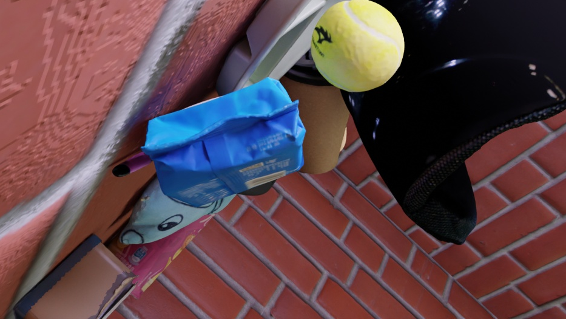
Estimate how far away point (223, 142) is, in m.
0.35
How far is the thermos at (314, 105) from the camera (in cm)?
59.3
